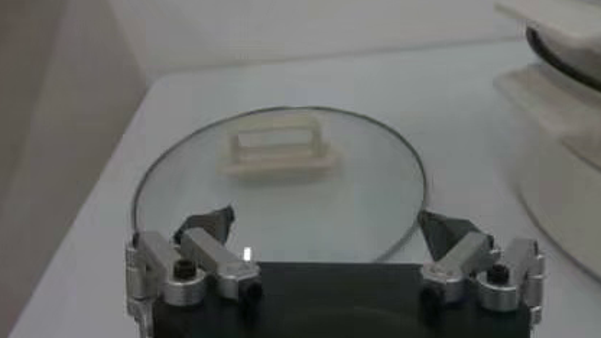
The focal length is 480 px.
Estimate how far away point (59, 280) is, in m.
0.384
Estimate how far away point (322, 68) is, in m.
0.690
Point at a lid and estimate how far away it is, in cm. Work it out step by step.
Location: (315, 172)
Edge pixels: (142, 182), (427, 186)
Span in pixels = sqrt((427 - 142)^2 + (186 - 182)^2) = 285 px
Real span ≈ 28.3 cm
Depth = focal length * real span / span in pixels = 480 * 28.3 / 285 = 47.7 cm
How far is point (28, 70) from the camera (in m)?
0.717
